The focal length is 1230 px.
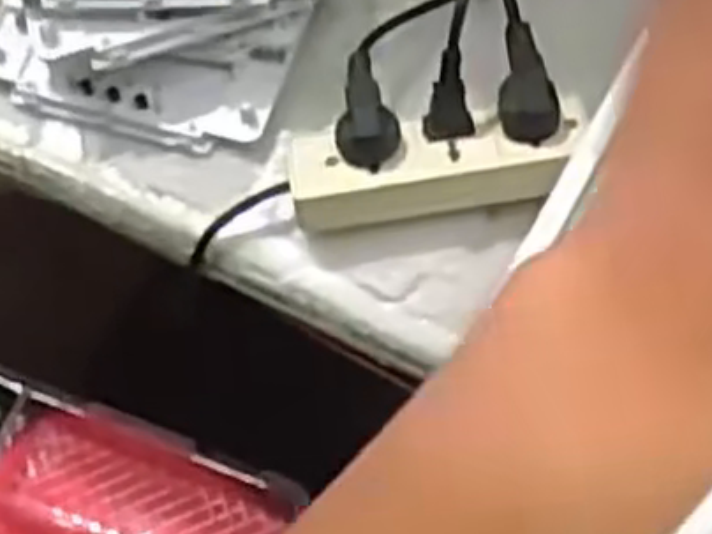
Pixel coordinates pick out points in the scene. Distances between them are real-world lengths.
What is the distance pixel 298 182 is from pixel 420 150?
0.070 meters

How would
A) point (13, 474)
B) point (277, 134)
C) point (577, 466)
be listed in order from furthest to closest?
1. point (13, 474)
2. point (277, 134)
3. point (577, 466)

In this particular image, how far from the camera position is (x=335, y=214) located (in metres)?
0.685

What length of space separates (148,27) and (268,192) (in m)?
0.117

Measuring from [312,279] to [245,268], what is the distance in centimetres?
4.0

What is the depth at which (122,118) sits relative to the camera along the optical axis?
72.6cm

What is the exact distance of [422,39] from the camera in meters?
0.745

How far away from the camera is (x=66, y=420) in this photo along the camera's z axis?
3.196ft

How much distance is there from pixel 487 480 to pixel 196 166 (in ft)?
1.644

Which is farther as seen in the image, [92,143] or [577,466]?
[92,143]

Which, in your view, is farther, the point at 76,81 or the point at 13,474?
the point at 13,474

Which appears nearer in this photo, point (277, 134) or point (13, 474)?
point (277, 134)

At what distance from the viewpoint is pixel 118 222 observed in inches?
27.93

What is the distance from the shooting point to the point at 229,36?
70.3cm

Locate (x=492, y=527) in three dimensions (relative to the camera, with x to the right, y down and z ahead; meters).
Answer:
(0.027, 0.051, 0.244)

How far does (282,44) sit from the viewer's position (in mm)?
714

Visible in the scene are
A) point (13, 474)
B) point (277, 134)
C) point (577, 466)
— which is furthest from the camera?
point (13, 474)

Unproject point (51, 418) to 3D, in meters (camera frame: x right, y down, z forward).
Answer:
(-0.240, 0.119, 0.973)

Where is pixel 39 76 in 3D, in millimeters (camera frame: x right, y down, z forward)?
(-191, -115, 737)

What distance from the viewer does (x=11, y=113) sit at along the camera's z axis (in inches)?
29.28

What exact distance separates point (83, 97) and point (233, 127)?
9.5 cm

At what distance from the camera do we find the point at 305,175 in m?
0.677

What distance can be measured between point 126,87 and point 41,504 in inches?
15.51
